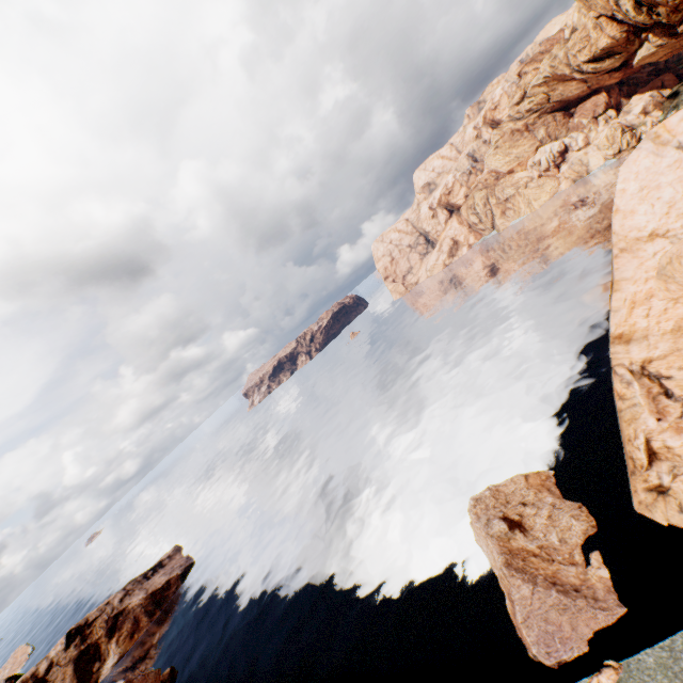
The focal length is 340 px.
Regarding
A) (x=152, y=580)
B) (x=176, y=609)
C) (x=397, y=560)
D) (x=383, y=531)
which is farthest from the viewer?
(x=152, y=580)

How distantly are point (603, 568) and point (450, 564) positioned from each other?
39.5 feet

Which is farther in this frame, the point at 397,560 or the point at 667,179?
the point at 397,560

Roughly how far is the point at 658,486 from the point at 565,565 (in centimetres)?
817

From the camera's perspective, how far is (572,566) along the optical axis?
928 inches

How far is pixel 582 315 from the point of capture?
1838 inches

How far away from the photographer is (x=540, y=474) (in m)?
30.8

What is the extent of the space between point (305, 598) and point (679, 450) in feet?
129

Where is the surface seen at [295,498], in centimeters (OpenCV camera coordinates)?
(-870, 2950, 6400)

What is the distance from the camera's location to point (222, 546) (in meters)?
70.0

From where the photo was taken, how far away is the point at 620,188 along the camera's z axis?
79.3ft

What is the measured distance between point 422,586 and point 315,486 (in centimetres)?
3417

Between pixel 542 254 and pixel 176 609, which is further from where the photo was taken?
pixel 542 254

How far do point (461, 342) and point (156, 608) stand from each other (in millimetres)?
78863

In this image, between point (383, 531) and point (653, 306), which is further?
point (383, 531)

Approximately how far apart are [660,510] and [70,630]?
9186cm

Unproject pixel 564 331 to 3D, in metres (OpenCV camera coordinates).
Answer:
(30.40, -1.39, 46.66)

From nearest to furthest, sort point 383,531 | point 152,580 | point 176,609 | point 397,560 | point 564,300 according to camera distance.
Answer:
point 397,560, point 383,531, point 564,300, point 176,609, point 152,580

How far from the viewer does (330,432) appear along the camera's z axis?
7925 centimetres

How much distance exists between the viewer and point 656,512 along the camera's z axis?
73.7 feet

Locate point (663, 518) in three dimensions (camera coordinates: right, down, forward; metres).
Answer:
(20.82, 11.43, 22.09)

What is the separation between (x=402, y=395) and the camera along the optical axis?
67312 mm

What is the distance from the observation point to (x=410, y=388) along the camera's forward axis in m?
67.2
